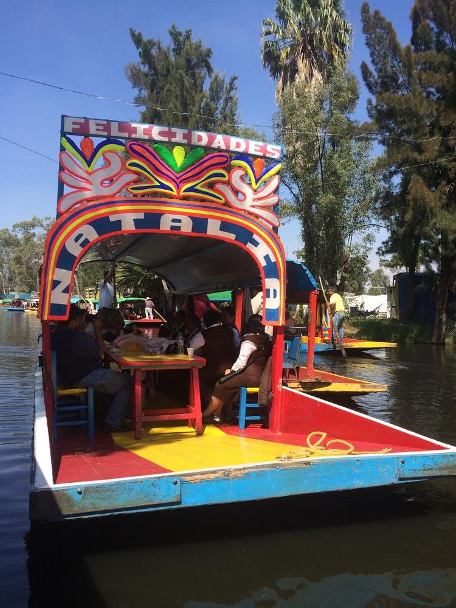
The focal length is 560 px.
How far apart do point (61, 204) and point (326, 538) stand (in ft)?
12.1

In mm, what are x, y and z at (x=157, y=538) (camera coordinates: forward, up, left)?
(4465, -1887, 569)

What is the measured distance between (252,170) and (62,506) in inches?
148

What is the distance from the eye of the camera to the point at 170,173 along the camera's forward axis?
5504mm

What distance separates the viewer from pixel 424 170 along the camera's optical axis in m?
22.5

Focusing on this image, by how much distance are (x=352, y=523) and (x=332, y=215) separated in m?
23.3

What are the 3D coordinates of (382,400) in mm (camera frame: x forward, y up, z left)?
(11492, -1991, -3198)

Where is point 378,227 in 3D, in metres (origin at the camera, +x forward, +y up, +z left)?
(27.97, 3.84, -7.57)

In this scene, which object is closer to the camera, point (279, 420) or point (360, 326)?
point (279, 420)

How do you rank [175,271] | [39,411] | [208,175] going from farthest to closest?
1. [175,271]
2. [208,175]
3. [39,411]

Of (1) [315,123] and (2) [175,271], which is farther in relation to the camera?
(1) [315,123]

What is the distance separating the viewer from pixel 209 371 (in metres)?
6.94

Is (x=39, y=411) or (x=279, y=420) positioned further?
(x=279, y=420)

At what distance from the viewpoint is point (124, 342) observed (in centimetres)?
632

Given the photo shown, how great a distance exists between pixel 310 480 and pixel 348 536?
0.74 metres

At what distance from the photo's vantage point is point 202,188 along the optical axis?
5.62 m

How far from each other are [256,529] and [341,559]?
812mm

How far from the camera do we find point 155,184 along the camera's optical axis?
215 inches

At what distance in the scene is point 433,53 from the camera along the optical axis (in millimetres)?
22000

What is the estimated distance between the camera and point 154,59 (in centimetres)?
3384

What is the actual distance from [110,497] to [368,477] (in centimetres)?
199

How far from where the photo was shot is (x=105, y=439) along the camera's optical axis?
5656 mm

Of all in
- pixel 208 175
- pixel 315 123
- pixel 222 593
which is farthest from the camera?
pixel 315 123
